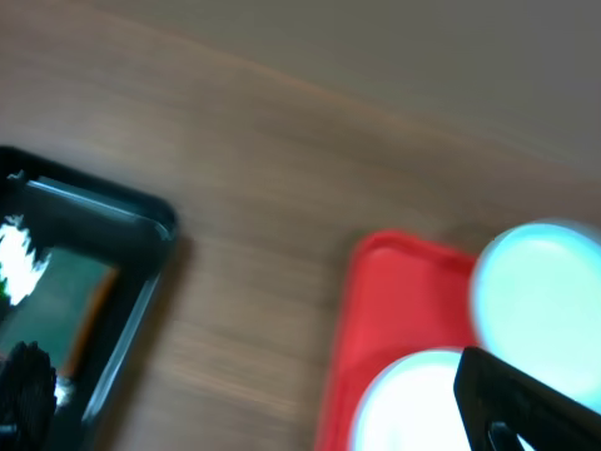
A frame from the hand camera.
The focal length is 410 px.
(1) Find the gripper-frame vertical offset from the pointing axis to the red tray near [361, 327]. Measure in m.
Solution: In gripper coordinates, the vertical correction needed to align with the red tray near [361, 327] is 0.180 meters down.
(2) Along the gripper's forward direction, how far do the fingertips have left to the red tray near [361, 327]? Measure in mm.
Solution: The approach-axis offset between the TCP and the red tray near [361, 327] is 230 millimeters.
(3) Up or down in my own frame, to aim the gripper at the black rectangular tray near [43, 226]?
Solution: For pointing at the black rectangular tray near [43, 226], the required vertical shift in the gripper's frame is down.
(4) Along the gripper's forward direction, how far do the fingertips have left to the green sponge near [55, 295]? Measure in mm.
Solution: The approach-axis offset between the TCP and the green sponge near [55, 295] is 189 millimeters.
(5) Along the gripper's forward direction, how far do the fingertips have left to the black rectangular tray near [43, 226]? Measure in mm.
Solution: The approach-axis offset between the TCP and the black rectangular tray near [43, 226] is 263 millimeters.
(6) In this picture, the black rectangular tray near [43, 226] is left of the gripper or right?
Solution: Measured against the claw, the black rectangular tray near [43, 226] lies left.
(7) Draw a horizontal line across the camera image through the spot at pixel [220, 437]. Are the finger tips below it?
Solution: No.
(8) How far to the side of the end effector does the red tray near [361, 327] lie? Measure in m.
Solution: With respect to the gripper tips, the lateral displacement of the red tray near [361, 327] is 0.102 meters right.
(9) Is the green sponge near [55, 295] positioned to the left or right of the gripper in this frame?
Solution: In this image, the green sponge near [55, 295] sits on the gripper's left.
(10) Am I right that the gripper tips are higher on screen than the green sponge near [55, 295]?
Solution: No.
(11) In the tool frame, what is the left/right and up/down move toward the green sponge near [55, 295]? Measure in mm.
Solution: To center the green sponge near [55, 295] on the tool axis, the gripper moves 153 millimeters left and 114 millimeters down.
